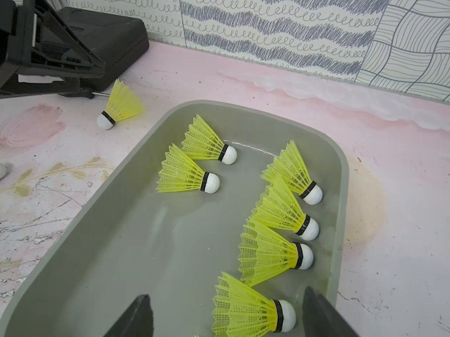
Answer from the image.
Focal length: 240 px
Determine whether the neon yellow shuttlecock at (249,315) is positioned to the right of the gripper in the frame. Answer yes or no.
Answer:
yes
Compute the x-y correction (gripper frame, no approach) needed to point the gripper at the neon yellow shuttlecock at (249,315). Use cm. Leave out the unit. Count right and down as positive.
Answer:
(1.9, 11.0)
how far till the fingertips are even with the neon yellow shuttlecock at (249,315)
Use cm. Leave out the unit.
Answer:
7.0
